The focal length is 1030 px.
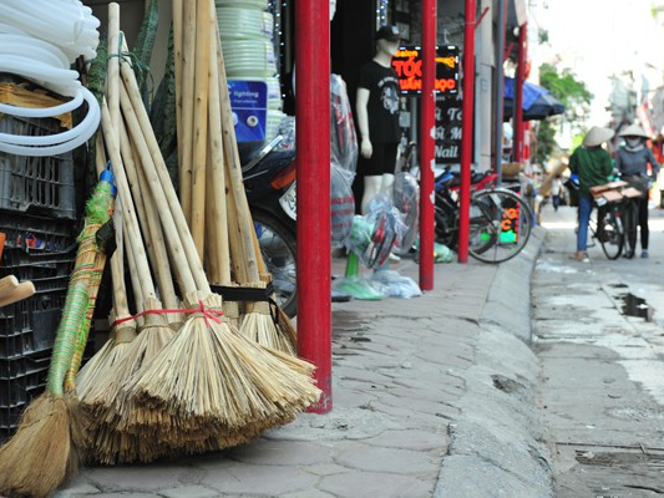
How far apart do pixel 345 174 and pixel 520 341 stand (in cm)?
155

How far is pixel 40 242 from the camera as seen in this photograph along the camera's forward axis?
10.5ft

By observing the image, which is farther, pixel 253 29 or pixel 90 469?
pixel 253 29

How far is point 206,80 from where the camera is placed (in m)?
3.67

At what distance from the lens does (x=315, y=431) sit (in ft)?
11.7

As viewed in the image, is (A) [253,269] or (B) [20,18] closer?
(B) [20,18]

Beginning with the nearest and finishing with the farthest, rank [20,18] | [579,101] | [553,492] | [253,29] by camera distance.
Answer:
[20,18] < [553,492] < [253,29] < [579,101]

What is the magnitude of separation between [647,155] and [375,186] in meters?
7.01

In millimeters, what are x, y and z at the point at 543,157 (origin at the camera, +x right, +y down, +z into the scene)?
(10878, -4703, 52622)

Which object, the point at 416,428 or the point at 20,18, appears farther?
the point at 416,428

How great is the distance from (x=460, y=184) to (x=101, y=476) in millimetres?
7819

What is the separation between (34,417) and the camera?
9.51 ft

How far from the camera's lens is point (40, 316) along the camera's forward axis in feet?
10.5

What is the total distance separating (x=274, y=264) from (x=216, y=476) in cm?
280

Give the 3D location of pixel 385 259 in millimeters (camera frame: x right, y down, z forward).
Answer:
(383, 76, 7325)

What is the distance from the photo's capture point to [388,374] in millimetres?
4697

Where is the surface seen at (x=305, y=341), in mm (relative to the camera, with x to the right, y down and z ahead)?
(-95, 339, 3747)

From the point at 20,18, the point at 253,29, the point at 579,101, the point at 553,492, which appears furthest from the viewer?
the point at 579,101

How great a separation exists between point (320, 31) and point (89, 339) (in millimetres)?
1356

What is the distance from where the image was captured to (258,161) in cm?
536

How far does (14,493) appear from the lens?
9.14 ft

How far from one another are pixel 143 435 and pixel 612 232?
1099cm

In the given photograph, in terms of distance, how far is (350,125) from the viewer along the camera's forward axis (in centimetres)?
639
